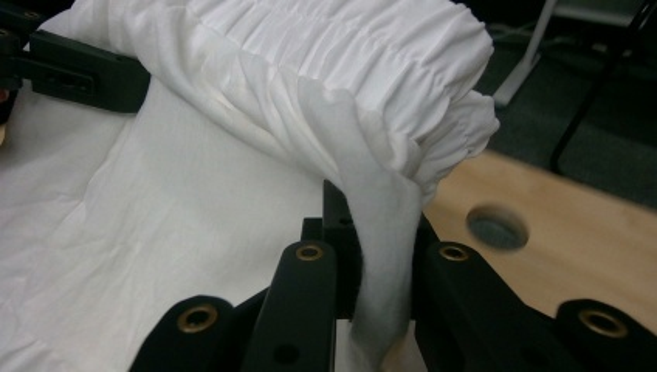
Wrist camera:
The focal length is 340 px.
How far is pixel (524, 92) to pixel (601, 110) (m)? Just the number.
0.292
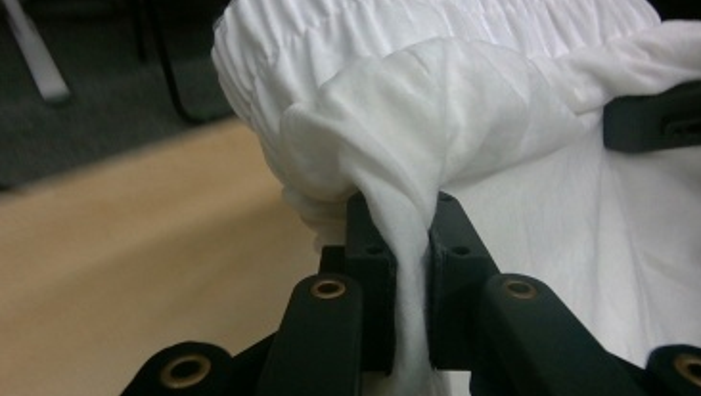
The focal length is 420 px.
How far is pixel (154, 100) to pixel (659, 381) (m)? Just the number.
1.514
